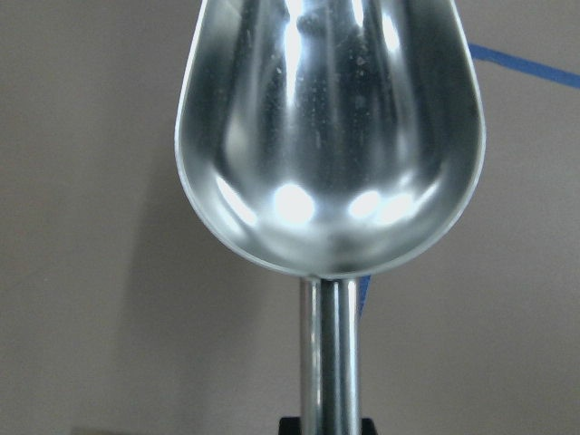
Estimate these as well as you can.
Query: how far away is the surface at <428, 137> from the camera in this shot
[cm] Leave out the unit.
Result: 15.2
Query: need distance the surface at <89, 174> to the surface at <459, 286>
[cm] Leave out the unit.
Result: 28.3
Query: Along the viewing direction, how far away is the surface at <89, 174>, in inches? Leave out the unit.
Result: 11.3
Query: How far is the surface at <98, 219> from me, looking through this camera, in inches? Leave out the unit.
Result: 11.5
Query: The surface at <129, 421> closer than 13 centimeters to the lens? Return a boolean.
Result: False
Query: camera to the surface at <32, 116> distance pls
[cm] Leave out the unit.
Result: 28.1
